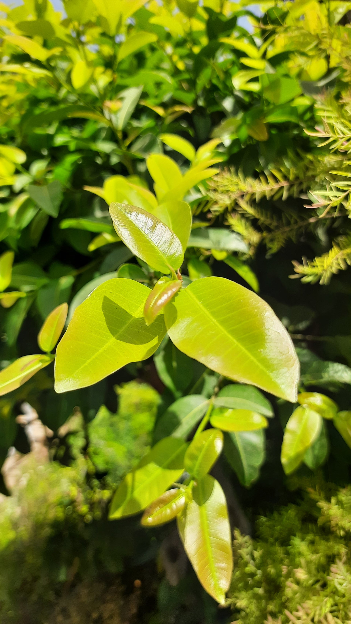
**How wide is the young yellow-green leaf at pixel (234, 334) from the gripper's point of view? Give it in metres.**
The true width of the young yellow-green leaf at pixel (234, 334) is 0.04 metres.

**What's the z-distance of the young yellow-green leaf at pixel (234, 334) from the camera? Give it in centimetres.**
The camera is separated from the young yellow-green leaf at pixel (234, 334) by 18 centimetres.

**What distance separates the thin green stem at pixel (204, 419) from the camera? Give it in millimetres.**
Seen from the camera, the thin green stem at pixel (204, 419) lies at a depth of 288 millimetres.

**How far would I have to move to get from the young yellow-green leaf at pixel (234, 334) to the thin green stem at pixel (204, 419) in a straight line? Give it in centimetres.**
The young yellow-green leaf at pixel (234, 334) and the thin green stem at pixel (204, 419) are 12 centimetres apart.

